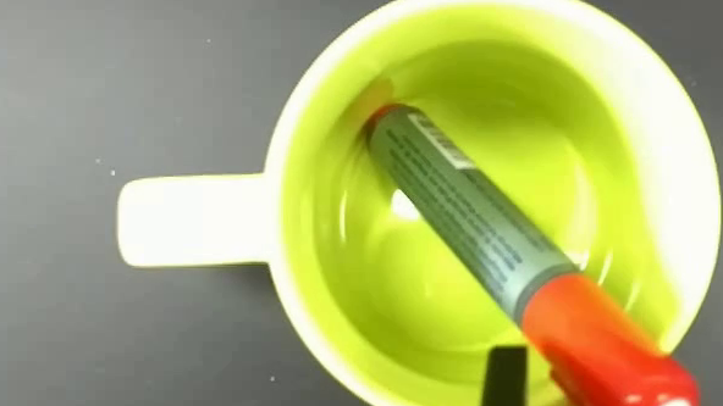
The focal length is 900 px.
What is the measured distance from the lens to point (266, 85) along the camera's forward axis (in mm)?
267

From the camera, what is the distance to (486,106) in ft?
0.804

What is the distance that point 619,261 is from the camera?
0.638ft

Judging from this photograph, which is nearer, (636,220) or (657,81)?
(657,81)

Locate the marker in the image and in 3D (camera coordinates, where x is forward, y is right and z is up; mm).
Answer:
(608, 359), at (148, 42, -27)

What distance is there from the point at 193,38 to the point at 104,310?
0.264 feet

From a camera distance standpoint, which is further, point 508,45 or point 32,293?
point 32,293

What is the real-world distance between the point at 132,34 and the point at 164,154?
34 millimetres

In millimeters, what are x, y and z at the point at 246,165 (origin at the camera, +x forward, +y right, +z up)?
(266, -32, 10)

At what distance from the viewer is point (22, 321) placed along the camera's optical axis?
268 millimetres

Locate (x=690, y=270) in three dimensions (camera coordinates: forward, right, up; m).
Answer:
(0.164, 0.063, -0.012)

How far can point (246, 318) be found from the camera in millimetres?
265

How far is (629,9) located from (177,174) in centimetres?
13.9

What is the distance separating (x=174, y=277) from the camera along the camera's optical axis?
0.875 ft

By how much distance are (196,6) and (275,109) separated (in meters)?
0.035

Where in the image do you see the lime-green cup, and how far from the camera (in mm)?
(303, 322), 168 mm

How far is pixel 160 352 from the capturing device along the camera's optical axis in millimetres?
266

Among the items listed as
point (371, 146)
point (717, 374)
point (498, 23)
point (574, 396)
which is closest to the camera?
point (574, 396)

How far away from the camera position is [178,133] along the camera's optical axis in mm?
267
